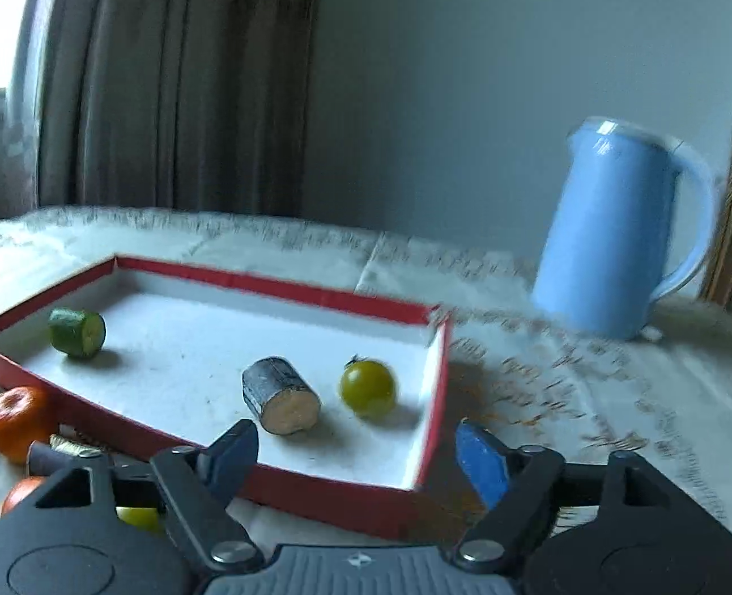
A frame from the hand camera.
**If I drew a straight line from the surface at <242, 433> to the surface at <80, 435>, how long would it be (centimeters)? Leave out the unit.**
15.4

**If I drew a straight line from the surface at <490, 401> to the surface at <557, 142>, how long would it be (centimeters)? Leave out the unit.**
98.1

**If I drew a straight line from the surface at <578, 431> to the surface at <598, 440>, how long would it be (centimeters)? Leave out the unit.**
1.7

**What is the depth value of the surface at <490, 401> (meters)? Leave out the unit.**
0.286

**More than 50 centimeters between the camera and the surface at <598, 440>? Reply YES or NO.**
NO

